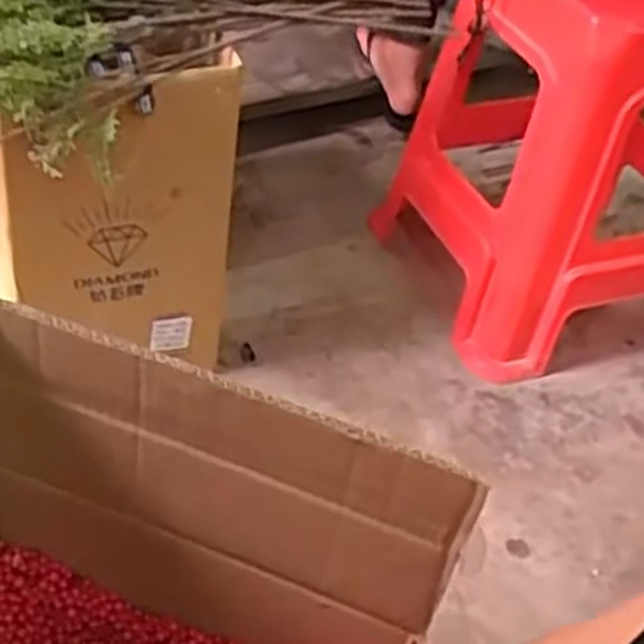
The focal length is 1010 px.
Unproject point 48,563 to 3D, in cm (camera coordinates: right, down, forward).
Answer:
(-19.8, 17.5, 71.1)

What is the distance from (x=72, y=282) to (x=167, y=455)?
596mm

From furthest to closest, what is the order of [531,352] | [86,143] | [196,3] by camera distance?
[531,352]
[196,3]
[86,143]

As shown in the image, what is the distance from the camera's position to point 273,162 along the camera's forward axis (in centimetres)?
174.1

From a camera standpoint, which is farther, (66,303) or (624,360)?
(624,360)

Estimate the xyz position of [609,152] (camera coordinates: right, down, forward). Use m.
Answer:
(0.337, -0.200, 1.232)

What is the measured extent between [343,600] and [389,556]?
0.06 meters

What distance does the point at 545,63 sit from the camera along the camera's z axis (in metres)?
1.23

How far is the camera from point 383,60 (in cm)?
170.4

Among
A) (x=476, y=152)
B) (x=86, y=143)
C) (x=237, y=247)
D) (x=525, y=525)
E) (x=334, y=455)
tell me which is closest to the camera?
(x=334, y=455)

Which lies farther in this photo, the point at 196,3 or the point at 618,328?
the point at 618,328

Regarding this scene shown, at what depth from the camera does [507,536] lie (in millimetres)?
1202

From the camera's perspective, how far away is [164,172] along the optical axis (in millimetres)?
1093

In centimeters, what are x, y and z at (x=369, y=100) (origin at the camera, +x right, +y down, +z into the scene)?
(8.9, -42.6, 195.9)

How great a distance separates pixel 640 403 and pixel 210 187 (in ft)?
2.19

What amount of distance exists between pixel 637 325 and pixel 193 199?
2.333 ft

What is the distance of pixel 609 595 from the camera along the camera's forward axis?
1.16m

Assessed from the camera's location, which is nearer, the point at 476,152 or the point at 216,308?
the point at 216,308

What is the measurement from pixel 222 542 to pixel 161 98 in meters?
0.55

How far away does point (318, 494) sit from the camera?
0.56 metres

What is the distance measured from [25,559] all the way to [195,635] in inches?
5.29

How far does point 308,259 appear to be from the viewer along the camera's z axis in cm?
153.9

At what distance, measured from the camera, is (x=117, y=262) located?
1.14 meters
